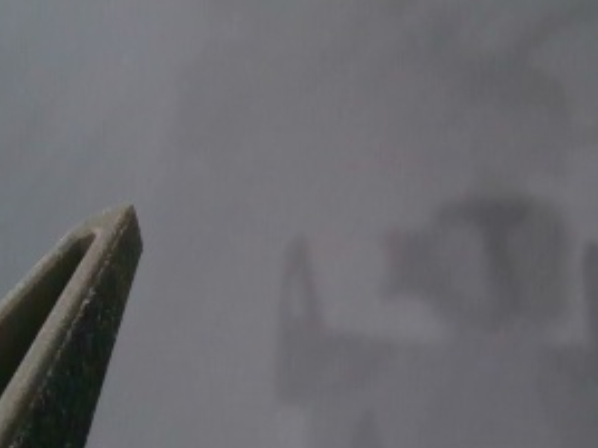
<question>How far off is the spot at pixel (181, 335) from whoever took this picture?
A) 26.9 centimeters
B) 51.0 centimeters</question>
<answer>A</answer>
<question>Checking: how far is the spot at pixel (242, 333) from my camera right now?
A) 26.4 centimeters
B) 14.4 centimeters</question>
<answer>A</answer>
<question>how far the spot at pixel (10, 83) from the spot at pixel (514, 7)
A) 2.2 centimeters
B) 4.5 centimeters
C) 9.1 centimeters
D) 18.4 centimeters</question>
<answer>D</answer>
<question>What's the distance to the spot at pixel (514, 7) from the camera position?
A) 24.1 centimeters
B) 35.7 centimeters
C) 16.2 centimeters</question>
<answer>A</answer>
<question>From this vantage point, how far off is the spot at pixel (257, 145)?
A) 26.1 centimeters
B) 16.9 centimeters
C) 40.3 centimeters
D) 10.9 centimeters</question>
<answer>A</answer>
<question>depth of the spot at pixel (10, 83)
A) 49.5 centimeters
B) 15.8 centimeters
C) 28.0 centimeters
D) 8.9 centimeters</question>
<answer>C</answer>
